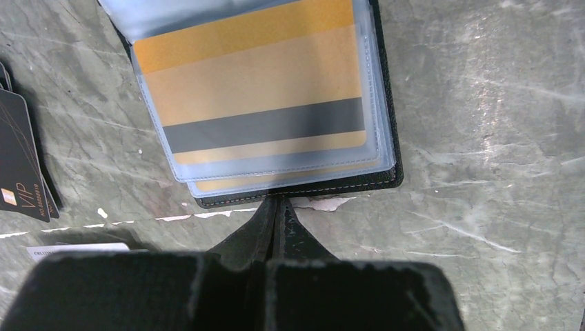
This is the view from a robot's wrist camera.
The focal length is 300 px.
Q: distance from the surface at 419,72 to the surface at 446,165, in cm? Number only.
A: 4.2
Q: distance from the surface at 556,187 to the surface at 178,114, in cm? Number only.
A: 15.9
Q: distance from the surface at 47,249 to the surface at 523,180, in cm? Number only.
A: 27.6
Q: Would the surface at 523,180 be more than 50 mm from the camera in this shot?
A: yes
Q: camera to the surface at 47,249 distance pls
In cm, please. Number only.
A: 19.8
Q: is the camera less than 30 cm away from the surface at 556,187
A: yes
